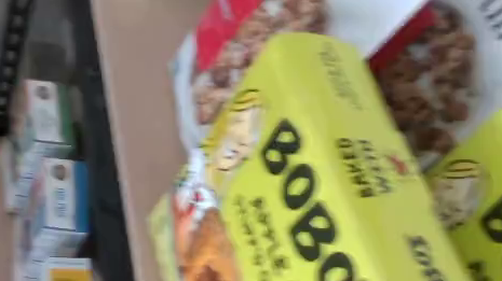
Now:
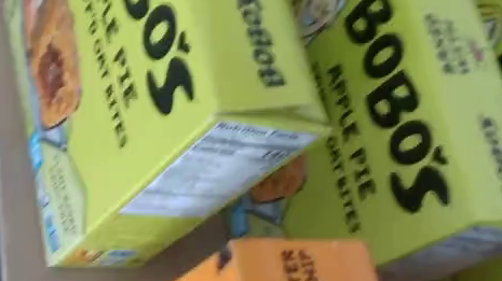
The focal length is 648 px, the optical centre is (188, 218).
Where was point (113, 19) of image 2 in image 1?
[281, 256]
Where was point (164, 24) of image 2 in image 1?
[341, 270]
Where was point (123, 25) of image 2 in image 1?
[293, 263]
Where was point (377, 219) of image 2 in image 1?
out of view
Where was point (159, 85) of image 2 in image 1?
out of view
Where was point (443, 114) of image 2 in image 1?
out of view
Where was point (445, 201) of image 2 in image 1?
out of view
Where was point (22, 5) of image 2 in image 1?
[171, 225]
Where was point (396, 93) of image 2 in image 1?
out of view
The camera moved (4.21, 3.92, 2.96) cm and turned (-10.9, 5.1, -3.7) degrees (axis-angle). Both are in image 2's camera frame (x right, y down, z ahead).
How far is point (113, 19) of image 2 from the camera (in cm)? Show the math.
Same point in image 1: (281, 256)
Lens distortion: small
With the camera's turn undone = (281, 256) rotated by (10.9, -5.1, 3.7) degrees = (224, 136)
Disparity in y = 136 - 19 = 117 px
Pixels from centre = 136 - 218 = -82 px
Depth = (focal length · move down - pixels from centre · move ahead) / disparity = (648 · 3.92 - (-82) · 2.96) / 117 = (2540.16 - (-242.72)) / 117 = 2782.88 / 117 = 23.8 cm
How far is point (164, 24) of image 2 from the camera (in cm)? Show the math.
Same point in image 1: (341, 270)
Lens distortion: small
With the camera's turn undone = (341, 270) rotated by (10.9, -5.1, 3.7) degrees = (282, 154)
Disparity in y = 154 - 24 = 130 px
Pixels from centre = 154 - 218 = -64 px
Depth = (focal length · move down - pixels from centre · move ahead) / disparity = (648 · 3.92 - (-64) · 2.96) / 130 = (2540.16 - (-189.44)) / 130 = 2729.6 / 130 = 21.0 cm
